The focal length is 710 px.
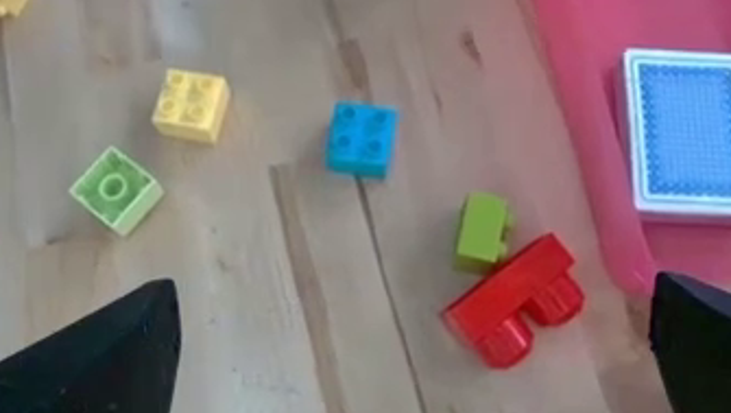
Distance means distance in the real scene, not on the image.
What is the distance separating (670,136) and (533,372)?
5.49 inches

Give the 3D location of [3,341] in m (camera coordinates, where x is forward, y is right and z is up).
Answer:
(0.353, -0.180, -0.067)

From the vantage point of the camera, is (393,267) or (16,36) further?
(16,36)

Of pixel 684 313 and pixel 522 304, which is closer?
pixel 684 313

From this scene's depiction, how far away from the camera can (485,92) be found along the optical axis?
1.297 ft

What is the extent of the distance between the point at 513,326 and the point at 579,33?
0.465 ft

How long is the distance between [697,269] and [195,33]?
0.301 m

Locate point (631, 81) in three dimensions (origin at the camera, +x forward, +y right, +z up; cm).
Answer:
(37.3, 14.0, 6.6)

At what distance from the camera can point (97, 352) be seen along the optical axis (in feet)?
0.263

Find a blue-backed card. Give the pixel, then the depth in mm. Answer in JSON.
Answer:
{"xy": [692, 132], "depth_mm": 364}

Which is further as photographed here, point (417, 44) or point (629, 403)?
point (417, 44)

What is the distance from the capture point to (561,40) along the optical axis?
0.372m

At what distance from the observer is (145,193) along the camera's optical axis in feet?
1.161

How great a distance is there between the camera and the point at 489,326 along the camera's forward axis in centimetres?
32.4

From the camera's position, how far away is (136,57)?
0.402 meters

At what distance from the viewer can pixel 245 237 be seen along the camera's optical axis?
370mm

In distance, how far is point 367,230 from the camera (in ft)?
1.215

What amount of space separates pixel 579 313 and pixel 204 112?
0.216 metres
